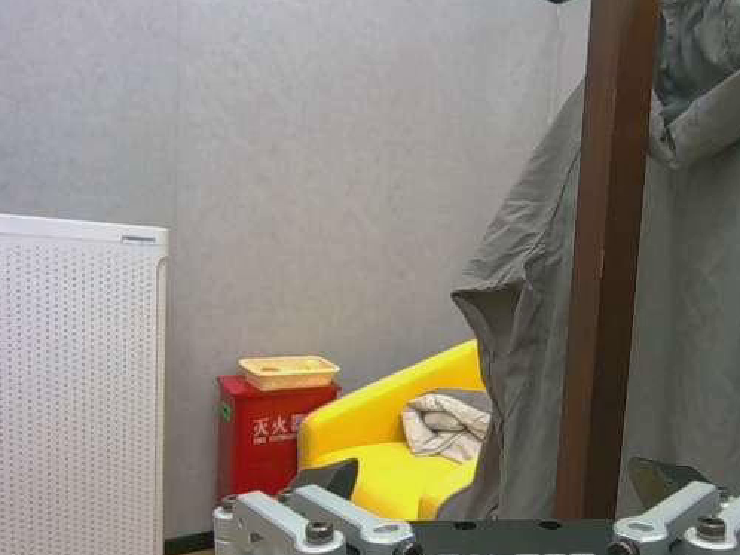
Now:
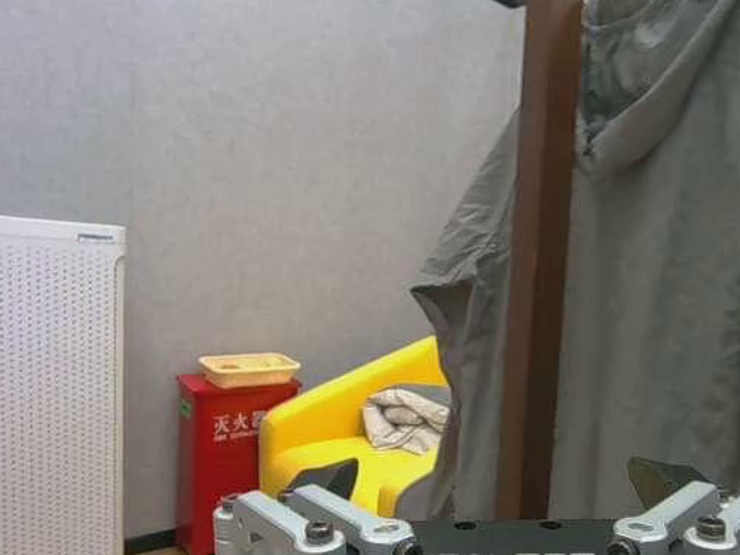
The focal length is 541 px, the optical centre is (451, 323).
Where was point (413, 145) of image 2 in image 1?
[455, 144]
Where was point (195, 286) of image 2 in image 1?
[235, 288]
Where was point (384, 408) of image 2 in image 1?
[423, 413]
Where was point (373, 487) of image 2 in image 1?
[412, 494]
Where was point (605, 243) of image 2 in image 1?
[689, 240]
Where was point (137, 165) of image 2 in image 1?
[180, 167]
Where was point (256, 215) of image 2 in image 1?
[296, 216]
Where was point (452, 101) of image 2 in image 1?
[495, 100]
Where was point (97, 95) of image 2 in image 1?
[142, 98]
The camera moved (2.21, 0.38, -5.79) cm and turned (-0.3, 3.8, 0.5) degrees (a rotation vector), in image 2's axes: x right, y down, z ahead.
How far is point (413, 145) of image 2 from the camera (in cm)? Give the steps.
Match in image 1: (455, 144)
Lens distortion: small
Corrected for the turn = (455, 144) rotated by (0.3, -3.8, -0.5) degrees = (417, 141)
Disparity in x = 417 - 413 = 4 px, too small to triangulate
Estimated depth ≈ 214.3 cm
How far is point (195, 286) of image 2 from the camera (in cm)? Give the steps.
Match in image 1: (235, 288)
Lens distortion: small
Corrected for the turn = (235, 288) rotated by (0.3, -3.8, -0.5) degrees = (192, 286)
Disparity in x = 192 - 195 = -3 px, too small to triangulate
Estimated depth ≈ 175.3 cm
